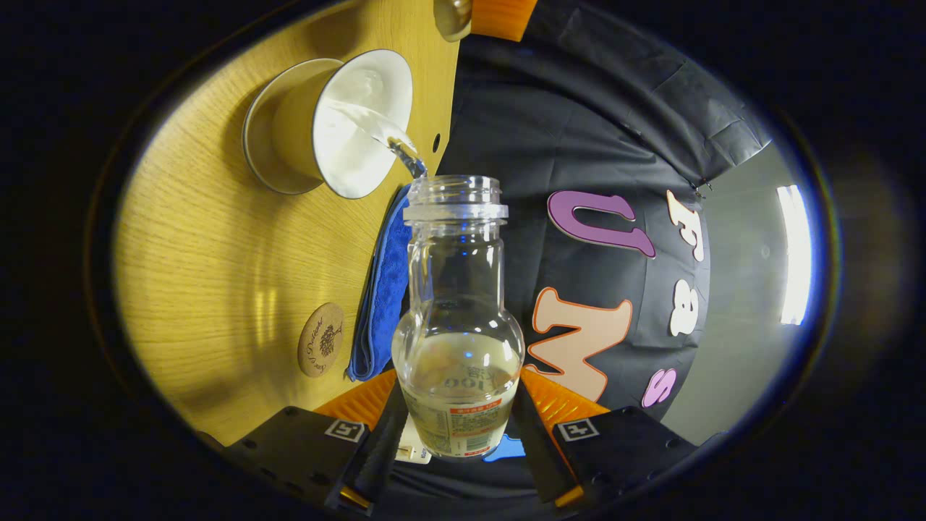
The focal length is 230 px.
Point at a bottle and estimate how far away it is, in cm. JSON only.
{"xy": [458, 339], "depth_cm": 8.9}
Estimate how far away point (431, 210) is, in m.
0.08
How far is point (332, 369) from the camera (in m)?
0.27
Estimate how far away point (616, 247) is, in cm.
60.9
